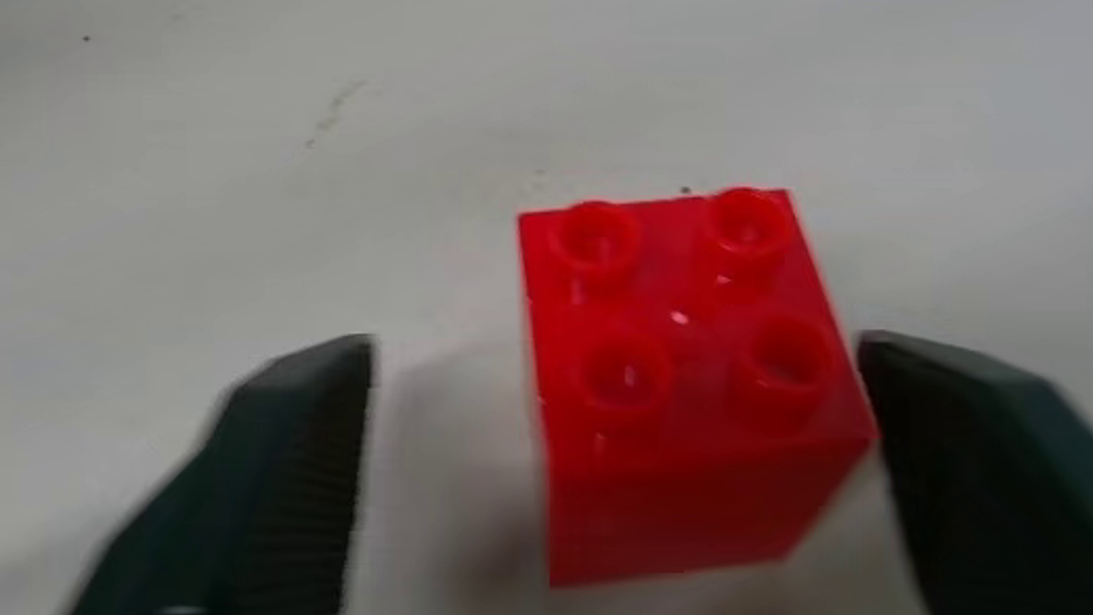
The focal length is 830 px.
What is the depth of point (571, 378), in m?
0.083
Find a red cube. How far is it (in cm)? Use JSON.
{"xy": [705, 416], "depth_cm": 8.3}
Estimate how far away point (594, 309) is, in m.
0.090
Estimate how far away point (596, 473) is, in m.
0.080
